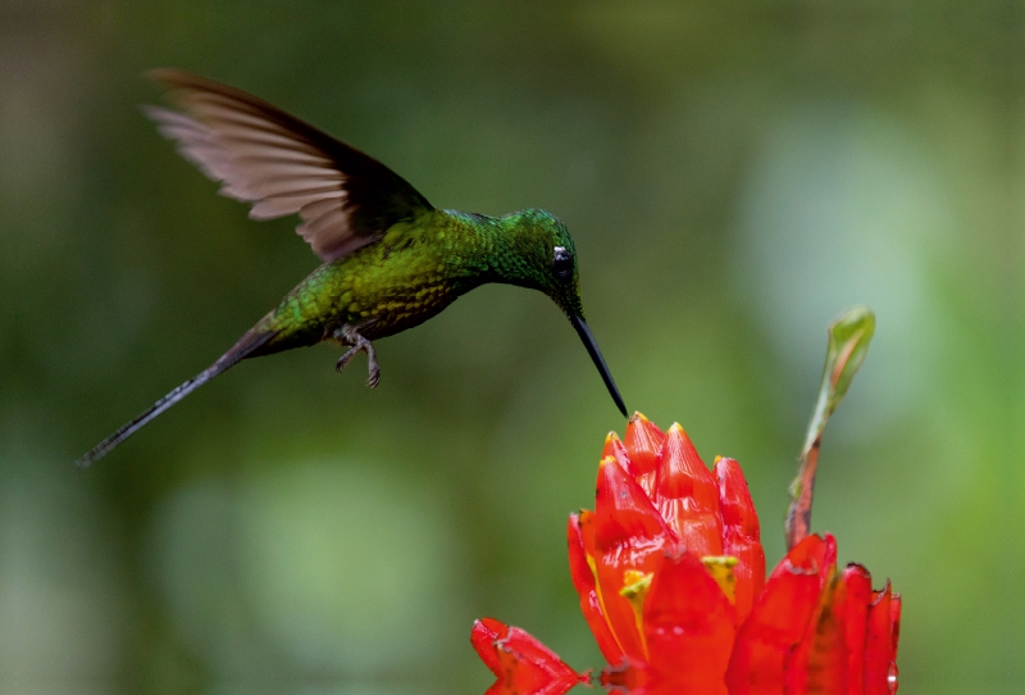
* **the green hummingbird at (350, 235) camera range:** 391 millimeters
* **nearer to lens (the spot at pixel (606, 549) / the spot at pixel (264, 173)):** the spot at pixel (606, 549)
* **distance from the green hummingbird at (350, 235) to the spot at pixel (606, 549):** 124 millimeters
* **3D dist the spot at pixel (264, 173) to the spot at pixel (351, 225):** 31 millimeters
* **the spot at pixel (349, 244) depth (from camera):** 391 millimeters
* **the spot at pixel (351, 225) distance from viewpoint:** 390 millimeters
